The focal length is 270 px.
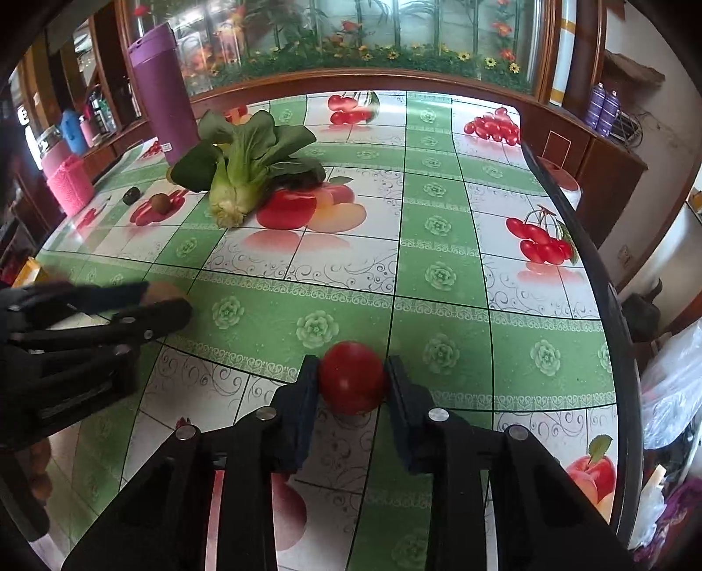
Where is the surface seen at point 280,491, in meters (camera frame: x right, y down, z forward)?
(-0.031, 0.089, 0.094)

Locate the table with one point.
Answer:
(439, 316)

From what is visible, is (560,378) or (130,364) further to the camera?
(560,378)

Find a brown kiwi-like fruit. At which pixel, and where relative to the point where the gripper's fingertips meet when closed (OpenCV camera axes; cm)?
(161, 203), offset (-19.0, -12.7, 8.5)

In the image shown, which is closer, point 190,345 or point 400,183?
point 190,345

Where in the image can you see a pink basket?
(68,185)

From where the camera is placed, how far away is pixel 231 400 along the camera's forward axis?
121mm

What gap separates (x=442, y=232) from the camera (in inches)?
7.17

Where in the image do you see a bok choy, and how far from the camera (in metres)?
(239, 169), 0.184 metres

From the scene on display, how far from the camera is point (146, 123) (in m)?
0.860

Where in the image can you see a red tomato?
(353, 377)

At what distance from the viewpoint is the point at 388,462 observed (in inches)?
4.01

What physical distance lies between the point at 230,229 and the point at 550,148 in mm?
1178

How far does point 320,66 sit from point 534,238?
1.045 m

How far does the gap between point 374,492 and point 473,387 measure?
0.070 m

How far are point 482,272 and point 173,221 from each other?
10.49 inches

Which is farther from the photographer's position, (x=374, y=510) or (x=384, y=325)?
(x=384, y=325)

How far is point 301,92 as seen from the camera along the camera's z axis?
0.811m

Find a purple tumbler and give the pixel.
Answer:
(163, 88)

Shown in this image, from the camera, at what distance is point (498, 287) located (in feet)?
0.501

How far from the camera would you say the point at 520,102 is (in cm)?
66.0

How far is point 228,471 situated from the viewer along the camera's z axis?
5.2cm

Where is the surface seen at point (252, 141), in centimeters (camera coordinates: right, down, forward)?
(-7.9, -12.4, 18.6)
